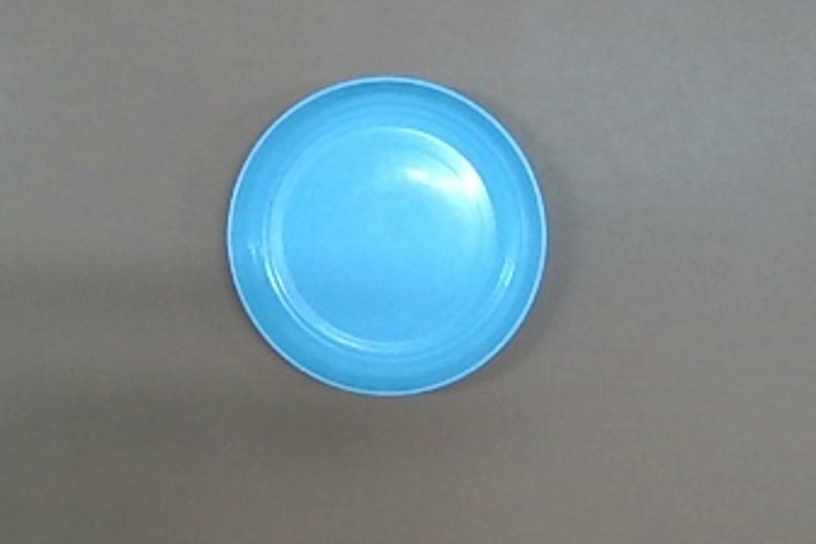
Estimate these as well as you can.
need width of the blue plate
(in inches) A rough figure will do. -> Approx. 8 in
Can you tell how far the blue plate is from the camera? (in inches) A rough figure will do. -> Approx. 24 in
